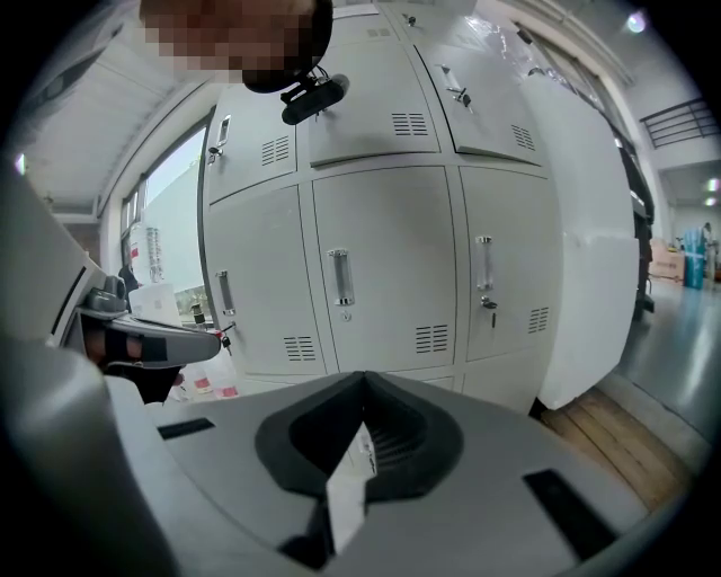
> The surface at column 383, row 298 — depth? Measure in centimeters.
32.5
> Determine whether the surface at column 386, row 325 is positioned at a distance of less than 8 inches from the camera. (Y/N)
N
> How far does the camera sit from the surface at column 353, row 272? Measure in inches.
12.6
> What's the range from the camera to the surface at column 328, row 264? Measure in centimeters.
32.2
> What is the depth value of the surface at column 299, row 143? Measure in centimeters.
28.3
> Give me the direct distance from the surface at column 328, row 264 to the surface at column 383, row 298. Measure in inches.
4.9
